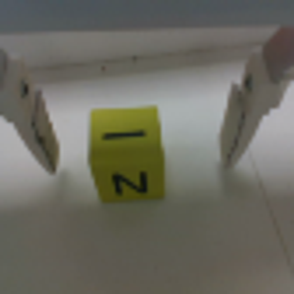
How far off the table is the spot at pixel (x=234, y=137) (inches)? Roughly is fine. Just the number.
1

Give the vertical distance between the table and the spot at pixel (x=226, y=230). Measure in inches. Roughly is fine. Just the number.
0

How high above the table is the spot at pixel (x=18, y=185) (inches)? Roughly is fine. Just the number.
0

